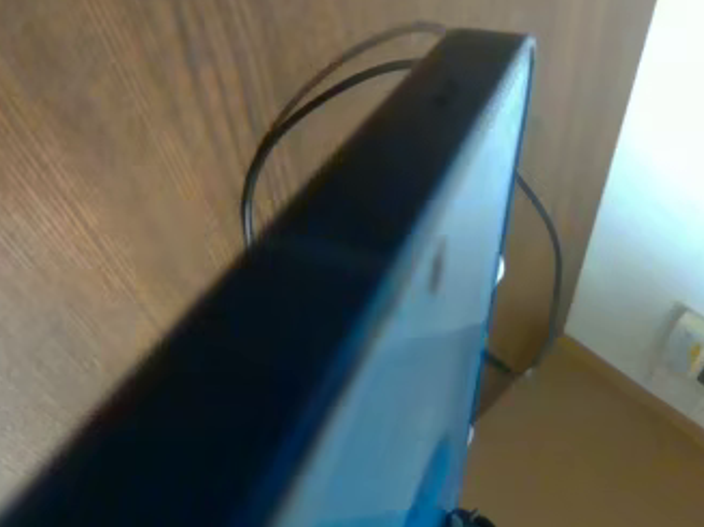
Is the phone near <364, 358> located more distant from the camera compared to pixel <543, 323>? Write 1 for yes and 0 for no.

0

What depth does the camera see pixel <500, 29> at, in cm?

approximately 44.7 centimeters

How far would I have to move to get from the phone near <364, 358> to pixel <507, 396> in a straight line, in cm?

approximately 100.8 centimeters

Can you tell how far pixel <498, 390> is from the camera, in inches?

approximately 39.0 inches

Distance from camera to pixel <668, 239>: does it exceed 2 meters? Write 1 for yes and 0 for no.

0

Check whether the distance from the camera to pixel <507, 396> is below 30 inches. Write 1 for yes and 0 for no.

0

